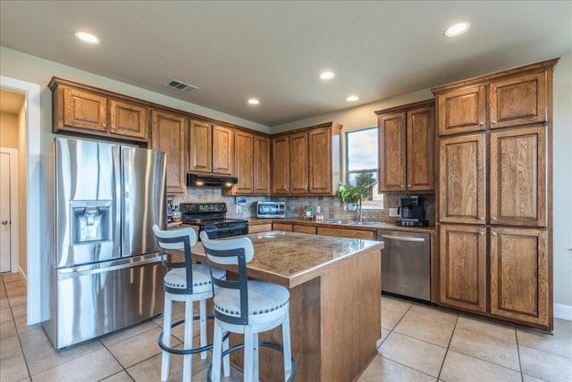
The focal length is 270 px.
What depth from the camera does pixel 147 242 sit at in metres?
2.80

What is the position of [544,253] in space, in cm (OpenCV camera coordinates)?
(236, 57, 246)

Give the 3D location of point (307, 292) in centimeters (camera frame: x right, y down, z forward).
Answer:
(13, 60, 158)

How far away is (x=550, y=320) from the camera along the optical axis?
96.1 inches

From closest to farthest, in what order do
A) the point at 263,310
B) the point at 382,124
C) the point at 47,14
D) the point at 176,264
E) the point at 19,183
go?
the point at 263,310 → the point at 176,264 → the point at 47,14 → the point at 382,124 → the point at 19,183

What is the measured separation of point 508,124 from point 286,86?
8.03 feet

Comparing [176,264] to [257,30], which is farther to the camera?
[257,30]

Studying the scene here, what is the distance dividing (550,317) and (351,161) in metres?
2.91

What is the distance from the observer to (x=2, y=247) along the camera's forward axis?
4586mm

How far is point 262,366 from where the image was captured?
1857mm

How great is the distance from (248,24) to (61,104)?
2.06 m

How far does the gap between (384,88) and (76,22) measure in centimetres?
333

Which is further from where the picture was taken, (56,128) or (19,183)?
(19,183)

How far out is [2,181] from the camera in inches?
180

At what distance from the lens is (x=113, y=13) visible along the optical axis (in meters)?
2.07

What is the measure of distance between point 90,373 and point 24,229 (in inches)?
145

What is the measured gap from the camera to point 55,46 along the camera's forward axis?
2543 millimetres

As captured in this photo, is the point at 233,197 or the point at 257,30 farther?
the point at 233,197

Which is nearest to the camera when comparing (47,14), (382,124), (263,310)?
(263,310)

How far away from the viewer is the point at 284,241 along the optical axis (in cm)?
224

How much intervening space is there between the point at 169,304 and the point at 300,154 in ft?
11.0

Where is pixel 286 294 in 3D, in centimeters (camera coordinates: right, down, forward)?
(0, 57, 148)

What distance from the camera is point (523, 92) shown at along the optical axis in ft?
8.38
